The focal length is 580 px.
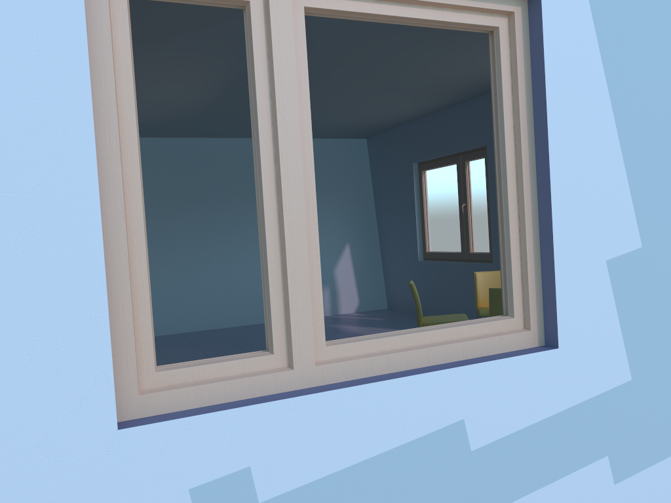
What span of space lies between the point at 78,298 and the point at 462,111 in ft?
18.7

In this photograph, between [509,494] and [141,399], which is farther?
[509,494]

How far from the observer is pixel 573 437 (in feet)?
6.88

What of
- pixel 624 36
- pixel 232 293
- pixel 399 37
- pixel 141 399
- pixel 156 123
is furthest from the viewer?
pixel 232 293

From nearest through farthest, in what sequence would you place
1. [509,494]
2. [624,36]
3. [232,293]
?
1. [509,494]
2. [624,36]
3. [232,293]

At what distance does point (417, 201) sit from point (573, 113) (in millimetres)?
5437

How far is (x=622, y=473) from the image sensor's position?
220 centimetres

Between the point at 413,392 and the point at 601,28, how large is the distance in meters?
1.49

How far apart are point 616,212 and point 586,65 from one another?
55cm

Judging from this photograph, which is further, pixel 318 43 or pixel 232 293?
pixel 232 293

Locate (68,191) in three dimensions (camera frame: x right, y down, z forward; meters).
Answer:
(-0.65, -0.15, 1.42)

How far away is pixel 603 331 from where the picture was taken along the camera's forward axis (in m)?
2.15

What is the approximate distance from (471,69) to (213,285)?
420 cm

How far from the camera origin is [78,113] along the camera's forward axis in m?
1.43

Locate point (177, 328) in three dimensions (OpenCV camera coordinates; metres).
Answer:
(-2.00, 0.97, 7.35)

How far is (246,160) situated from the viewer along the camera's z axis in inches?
308

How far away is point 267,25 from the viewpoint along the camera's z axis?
5.62 feet

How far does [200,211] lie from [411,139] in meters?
2.87

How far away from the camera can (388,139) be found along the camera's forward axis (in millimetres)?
8008

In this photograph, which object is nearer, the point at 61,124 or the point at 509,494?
the point at 61,124

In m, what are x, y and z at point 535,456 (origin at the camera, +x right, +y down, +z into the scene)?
(0.70, 0.71, 2.03)

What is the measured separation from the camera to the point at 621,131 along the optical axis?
2183 millimetres

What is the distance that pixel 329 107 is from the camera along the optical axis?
623 cm
